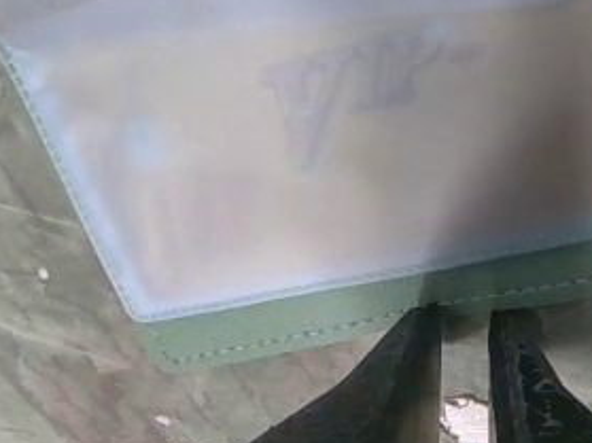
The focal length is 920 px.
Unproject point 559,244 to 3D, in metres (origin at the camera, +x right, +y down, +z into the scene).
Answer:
(0.039, 0.003, 0.131)

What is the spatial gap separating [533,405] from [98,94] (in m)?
0.085

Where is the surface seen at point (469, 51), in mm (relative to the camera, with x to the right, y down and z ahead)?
(24, -23, 122)

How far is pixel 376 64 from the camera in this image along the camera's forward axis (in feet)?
0.421

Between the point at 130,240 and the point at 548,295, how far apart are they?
0.226 feet

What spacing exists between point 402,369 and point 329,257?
0.038 meters

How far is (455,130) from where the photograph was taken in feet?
0.421

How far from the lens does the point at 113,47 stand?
5.64 inches

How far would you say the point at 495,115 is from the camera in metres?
0.125

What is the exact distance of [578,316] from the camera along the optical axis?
14.1cm

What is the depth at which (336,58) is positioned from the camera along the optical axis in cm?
13.0

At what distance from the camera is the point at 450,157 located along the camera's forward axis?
0.130 meters

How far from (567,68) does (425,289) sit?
0.140ft

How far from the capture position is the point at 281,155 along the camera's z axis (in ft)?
0.463

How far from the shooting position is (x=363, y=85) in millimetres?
131

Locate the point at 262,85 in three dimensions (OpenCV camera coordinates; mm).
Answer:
(-4, -20, 137)
